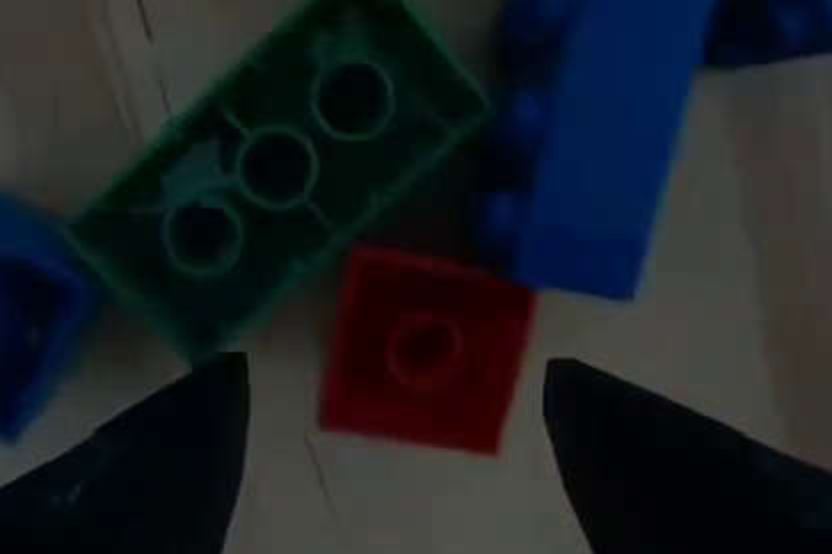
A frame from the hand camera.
(1) After a quarter turn clockwise, is the long blue block at (607, 105) below or above the upturned green block at (279, 167)?
Solution: below
(2) In which direction, rightward or leftward from the camera, would a sideways sweep of the small red block at (427, 349) bring it into contact with the upturned green block at (279, 167)?
Solution: leftward
(3) Dragging a cursor across the photo from the left edge to the right edge, which would it pass first, the small red block at (427, 349) or the long blue block at (607, 105)?
Solution: the small red block
(4) If the photo is trimmed a little at a time from the bottom, which of the small red block at (427, 349) or the long blue block at (607, 105) gets cut off first?
Solution: the small red block
